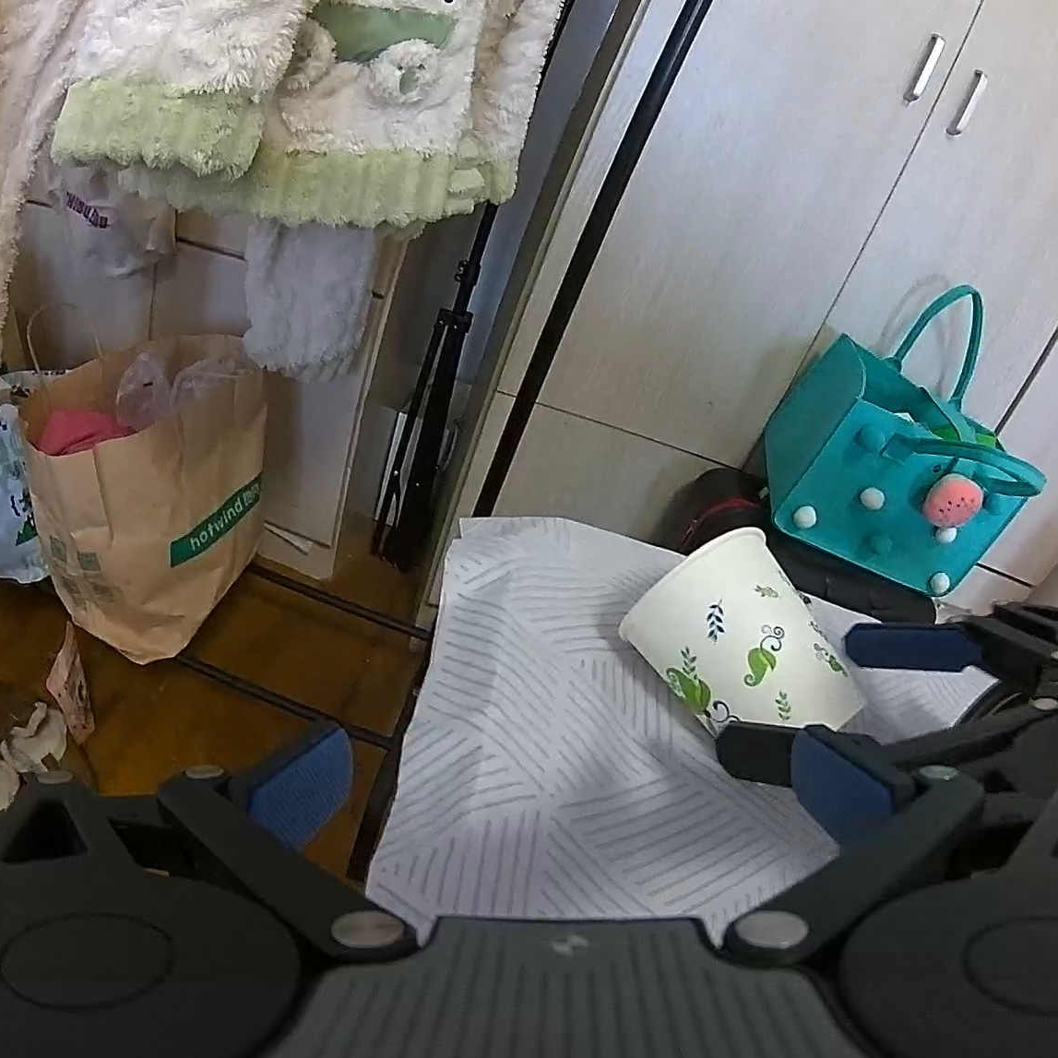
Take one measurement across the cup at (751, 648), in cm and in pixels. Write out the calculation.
Real size ≈ 5.8 cm
Opposite edges: (677, 695), (809, 612)
Apparent size = sqrt((809 - 677)^2 + (695 - 612)^2) = 156 px
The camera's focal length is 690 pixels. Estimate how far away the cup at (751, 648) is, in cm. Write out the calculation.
Distance from the camera = focal length * real size / apparent size = 690 * 5.8 / 156 = 25.7 cm
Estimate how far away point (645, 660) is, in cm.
28.0
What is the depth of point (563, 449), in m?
0.896
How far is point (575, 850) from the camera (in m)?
0.203
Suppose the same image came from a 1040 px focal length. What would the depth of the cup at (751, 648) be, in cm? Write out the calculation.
Distance from the camera = focal length * real size / apparent size = 1040 * 5.8 / 156 = 38.7 cm
